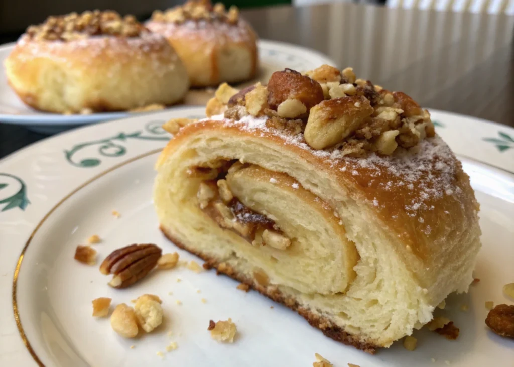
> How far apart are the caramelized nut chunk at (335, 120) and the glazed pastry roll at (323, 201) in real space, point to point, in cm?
Best guess: 2.6 centimetres.
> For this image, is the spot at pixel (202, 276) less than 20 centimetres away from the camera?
no
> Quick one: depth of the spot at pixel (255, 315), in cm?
Approximately 23.0 centimetres.
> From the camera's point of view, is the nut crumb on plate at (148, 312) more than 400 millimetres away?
no
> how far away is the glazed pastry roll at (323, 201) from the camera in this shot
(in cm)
About 21.9 centimetres.
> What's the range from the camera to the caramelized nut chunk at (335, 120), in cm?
Roughly 21.1 centimetres.
